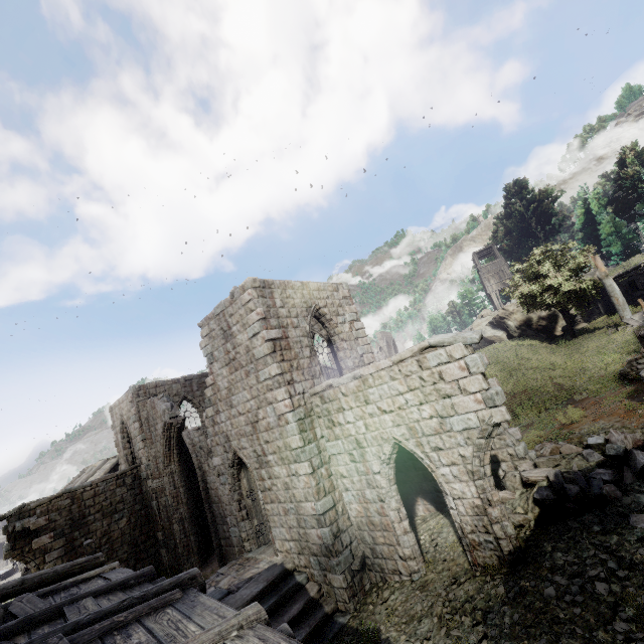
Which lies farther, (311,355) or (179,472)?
(179,472)

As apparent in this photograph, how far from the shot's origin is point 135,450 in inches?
785

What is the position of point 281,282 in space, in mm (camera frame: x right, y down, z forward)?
(-1642, -1602, 12977)

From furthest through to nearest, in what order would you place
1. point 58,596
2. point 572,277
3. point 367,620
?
point 572,277 → point 367,620 → point 58,596

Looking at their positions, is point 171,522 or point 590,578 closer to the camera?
point 590,578

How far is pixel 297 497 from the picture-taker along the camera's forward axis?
1076cm

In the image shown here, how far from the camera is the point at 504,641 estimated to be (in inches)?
238

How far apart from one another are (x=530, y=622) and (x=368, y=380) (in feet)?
19.7

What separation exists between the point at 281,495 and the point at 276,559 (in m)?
2.43

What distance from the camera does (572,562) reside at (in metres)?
6.75

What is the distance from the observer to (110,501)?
17.9m

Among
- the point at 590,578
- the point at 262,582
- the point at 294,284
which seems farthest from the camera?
the point at 294,284

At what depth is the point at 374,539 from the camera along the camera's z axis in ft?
33.2

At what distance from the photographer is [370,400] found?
391 inches

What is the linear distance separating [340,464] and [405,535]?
273 centimetres

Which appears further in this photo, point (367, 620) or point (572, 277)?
point (572, 277)

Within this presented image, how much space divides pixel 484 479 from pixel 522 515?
79.8 inches

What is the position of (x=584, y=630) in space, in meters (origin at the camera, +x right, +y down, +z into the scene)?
(4.46, 5.25, 5.48)

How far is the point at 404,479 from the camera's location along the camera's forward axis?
12.9 metres

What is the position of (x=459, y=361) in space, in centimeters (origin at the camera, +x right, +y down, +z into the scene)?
(344, 100, 806)

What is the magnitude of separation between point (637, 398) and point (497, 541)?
771 centimetres

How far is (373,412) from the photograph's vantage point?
9.88 m

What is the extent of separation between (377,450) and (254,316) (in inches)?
242
